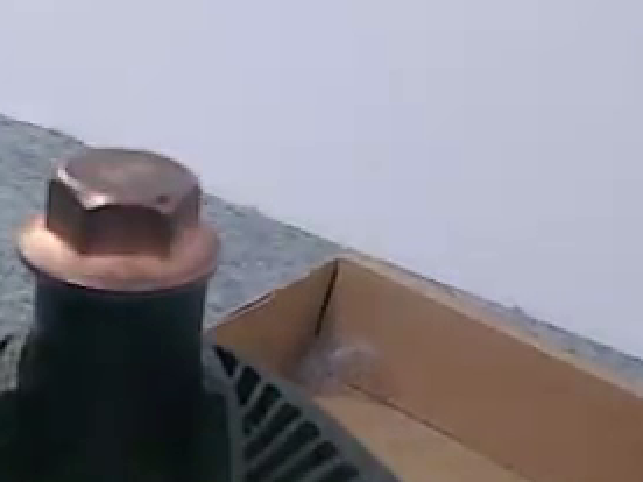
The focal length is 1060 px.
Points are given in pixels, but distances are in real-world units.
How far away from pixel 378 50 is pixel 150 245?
1.395ft

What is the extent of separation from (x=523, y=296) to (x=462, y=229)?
46 mm

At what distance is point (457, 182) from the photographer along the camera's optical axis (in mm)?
534

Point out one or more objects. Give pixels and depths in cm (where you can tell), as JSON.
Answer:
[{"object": "copper bolt", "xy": [117, 213], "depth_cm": 10.6}, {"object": "box", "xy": [534, 417]}, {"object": "black sleeve", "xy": [112, 399], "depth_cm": 11.2}]

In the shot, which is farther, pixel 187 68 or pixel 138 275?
pixel 187 68

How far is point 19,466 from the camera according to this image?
0.12 meters

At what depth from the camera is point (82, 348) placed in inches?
4.27

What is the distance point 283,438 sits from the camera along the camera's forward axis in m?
0.11

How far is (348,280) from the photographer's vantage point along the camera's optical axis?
39.9 centimetres

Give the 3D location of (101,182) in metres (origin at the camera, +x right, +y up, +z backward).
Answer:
(-0.023, 0.006, -0.109)

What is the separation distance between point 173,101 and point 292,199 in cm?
8.3

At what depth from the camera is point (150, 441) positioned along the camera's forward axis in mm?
116

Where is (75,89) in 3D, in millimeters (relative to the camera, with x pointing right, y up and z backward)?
(-136, 84, -572)

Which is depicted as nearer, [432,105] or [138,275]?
[138,275]

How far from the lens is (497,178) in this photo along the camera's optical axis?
1.735 ft

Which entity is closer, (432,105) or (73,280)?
(73,280)

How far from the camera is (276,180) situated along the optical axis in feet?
1.83

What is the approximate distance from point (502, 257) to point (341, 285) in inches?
6.56
